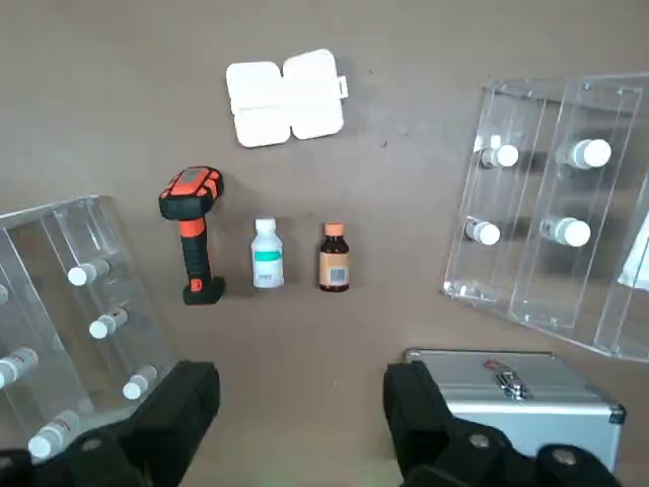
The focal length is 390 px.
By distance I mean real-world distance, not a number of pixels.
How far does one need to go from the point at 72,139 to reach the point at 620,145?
797 mm

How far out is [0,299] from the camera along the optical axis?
518 mm

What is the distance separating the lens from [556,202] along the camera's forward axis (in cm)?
57.6

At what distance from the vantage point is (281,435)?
663 mm

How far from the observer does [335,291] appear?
572mm

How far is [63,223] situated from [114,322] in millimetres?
173

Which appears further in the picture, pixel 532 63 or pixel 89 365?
pixel 89 365

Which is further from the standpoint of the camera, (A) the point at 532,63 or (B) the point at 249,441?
(B) the point at 249,441

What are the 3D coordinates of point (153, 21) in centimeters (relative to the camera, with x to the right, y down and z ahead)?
(-24.2, -31.4, 54.0)

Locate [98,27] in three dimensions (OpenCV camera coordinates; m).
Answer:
(-0.319, -0.307, 0.543)

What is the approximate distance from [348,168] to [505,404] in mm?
375

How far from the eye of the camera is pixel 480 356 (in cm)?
61.0

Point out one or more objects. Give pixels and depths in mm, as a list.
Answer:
- barcode scanner (193, 238): 520 mm
- brown medicine bottle (335, 260): 560 mm
- white medicine bottle (267, 255): 560 mm

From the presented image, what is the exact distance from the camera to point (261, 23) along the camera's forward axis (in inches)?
21.17

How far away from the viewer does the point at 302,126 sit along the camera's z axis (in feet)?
1.796

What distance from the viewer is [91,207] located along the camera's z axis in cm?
59.4

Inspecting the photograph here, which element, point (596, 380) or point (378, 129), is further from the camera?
point (596, 380)

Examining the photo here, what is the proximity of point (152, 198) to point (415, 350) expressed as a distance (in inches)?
18.49
